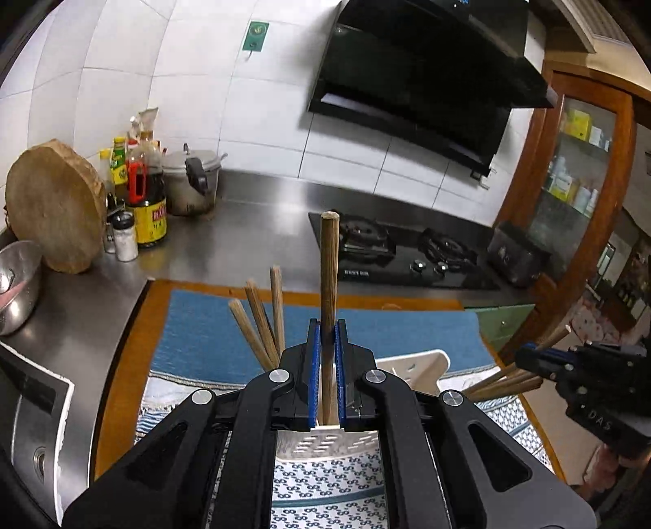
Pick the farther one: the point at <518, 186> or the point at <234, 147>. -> point at <518, 186>
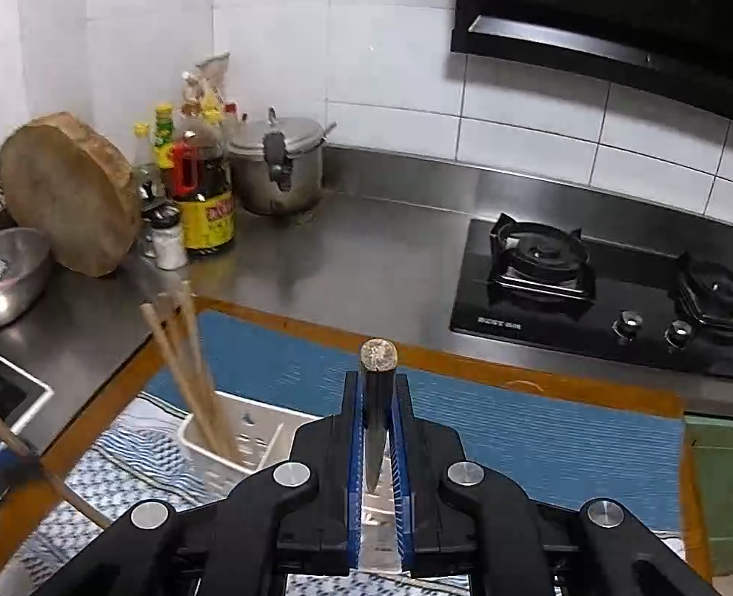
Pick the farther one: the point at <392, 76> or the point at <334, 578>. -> point at <392, 76>
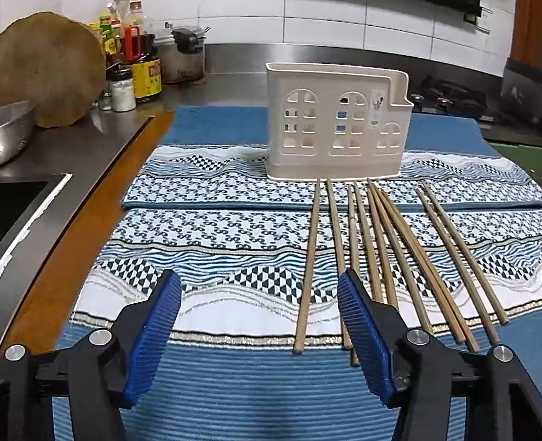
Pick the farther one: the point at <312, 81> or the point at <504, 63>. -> point at <504, 63>
